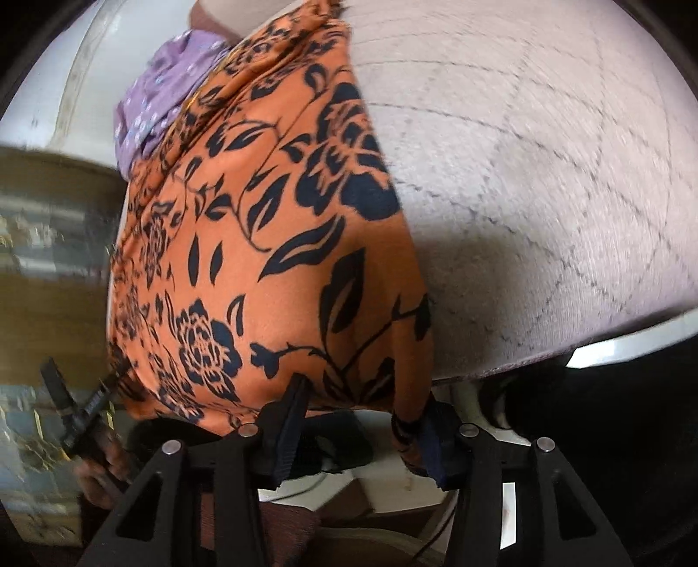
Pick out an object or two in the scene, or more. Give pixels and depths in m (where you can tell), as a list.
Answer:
- purple garment (161, 100)
- cushion (545, 196): 0.062 m

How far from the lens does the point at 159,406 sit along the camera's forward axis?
0.257m

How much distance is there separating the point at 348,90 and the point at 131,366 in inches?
14.42

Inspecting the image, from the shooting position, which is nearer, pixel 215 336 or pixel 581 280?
pixel 581 280

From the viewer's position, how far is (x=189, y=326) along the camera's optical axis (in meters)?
0.153

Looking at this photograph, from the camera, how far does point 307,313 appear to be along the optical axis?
0.100 metres

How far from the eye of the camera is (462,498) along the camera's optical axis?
2.05 inches

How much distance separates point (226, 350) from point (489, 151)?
0.494 ft

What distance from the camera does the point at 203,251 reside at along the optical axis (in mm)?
139

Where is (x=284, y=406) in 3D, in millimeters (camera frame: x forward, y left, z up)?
(91, 25, -36)

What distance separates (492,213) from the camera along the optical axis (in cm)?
7.2

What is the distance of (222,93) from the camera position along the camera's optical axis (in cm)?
16.2

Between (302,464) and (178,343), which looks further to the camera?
(302,464)

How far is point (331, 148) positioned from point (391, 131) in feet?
0.080

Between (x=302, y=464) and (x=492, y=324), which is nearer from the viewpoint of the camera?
(x=492, y=324)

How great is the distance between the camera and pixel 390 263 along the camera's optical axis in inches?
3.19

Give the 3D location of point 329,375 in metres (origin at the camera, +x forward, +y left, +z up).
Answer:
(0.101, 0.009, -0.026)

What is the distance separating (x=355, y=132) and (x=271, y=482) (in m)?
0.119
